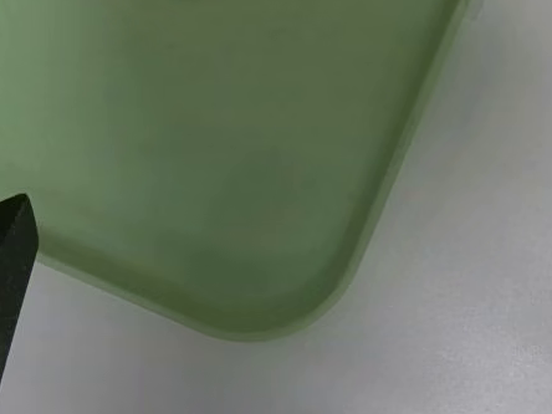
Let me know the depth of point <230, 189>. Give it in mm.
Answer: ~241 millimetres
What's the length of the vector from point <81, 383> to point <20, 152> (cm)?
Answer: ~7.4 centimetres
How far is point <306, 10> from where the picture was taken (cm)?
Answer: ~23.5 centimetres
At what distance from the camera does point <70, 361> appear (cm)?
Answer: ~25.1 centimetres
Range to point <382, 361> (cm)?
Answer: ~23.9 centimetres
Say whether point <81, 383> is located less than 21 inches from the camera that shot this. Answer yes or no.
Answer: Yes
